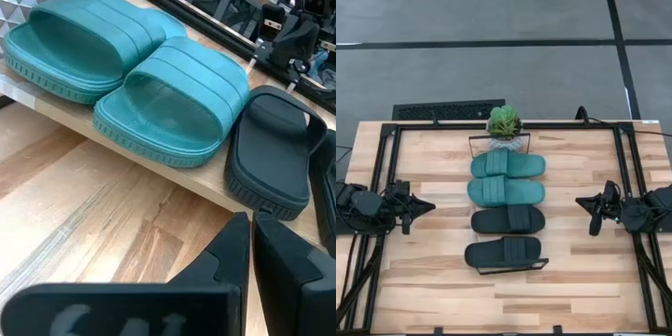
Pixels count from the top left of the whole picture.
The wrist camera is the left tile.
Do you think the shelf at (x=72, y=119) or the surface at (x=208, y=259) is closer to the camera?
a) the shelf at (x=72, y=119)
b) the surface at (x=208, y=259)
b) the surface at (x=208, y=259)
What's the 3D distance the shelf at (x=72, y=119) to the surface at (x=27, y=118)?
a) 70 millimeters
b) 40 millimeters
a) 70 millimeters
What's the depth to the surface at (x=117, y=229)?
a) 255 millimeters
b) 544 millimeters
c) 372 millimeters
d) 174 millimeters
a) 255 millimeters
